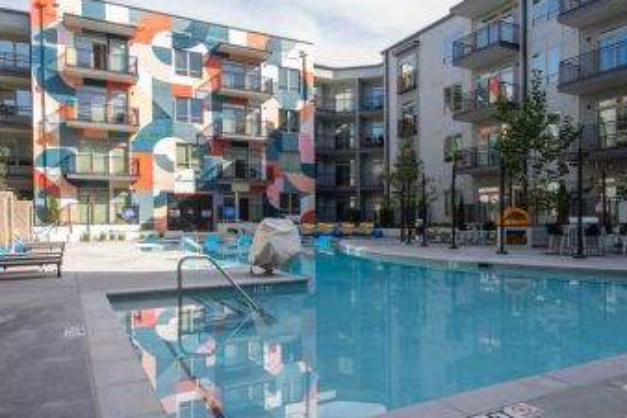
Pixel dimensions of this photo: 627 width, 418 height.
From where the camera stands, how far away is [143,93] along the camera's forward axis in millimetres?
32783

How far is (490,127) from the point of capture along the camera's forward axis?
26903mm

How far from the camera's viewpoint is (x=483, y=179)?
27.3 m

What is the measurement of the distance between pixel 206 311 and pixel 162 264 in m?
5.53

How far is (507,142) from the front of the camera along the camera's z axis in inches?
696

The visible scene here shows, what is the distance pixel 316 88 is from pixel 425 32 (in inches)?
476

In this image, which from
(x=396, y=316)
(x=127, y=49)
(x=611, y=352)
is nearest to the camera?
(x=611, y=352)

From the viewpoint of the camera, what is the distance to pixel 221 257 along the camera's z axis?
1935 cm

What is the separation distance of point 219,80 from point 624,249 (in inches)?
1040

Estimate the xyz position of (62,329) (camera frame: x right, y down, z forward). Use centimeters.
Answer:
(-281, 133, 688)

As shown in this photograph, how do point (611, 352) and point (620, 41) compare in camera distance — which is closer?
point (611, 352)

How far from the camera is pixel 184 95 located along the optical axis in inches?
1338

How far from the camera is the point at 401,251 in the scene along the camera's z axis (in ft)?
58.8

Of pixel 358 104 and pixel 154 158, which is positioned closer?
pixel 154 158

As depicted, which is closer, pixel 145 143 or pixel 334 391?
pixel 334 391

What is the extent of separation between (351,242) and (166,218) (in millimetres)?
13710

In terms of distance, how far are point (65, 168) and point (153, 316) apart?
2393cm

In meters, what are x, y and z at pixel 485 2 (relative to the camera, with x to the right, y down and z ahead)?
(8.55, -10.29, 25.53)

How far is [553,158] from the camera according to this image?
18204mm

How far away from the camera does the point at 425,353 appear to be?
748 cm

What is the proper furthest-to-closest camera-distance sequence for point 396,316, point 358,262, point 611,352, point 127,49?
point 127,49, point 358,262, point 396,316, point 611,352

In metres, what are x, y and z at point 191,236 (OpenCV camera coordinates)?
(-5.72, 1.21, 27.83)

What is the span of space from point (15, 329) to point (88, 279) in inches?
196
